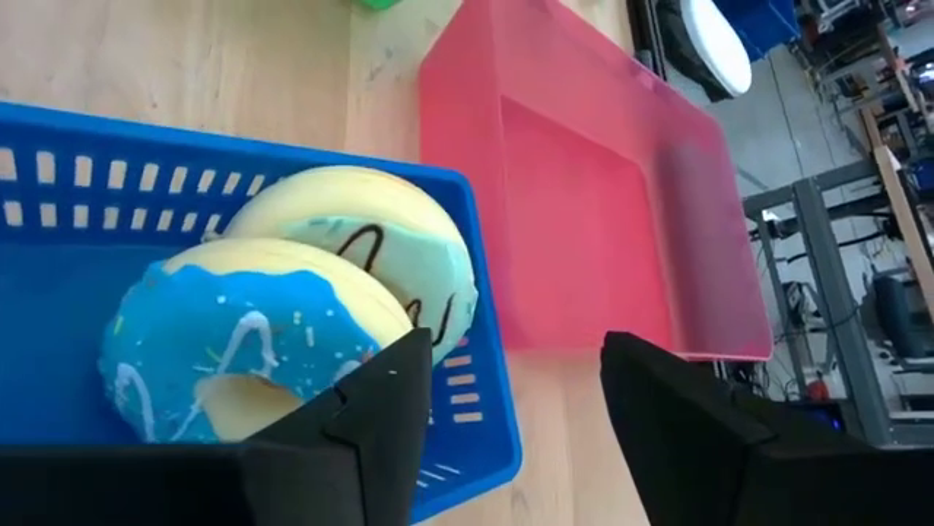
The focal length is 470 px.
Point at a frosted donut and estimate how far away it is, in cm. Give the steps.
Pixel: (251, 319)
Endpoints: (117, 406), (342, 259)
Size in pixels = √((342 - 117)² + (406 - 259)²) = 269 px
Physical size ≈ 7.1 cm
Depth = focal length · physical size / size in pixels = 470 · 7.1 / 269 = 12.4 cm
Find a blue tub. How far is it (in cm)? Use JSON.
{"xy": [108, 203], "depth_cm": 13.4}
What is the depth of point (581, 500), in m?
0.26
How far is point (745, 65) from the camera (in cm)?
175.7
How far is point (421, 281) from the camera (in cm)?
14.4
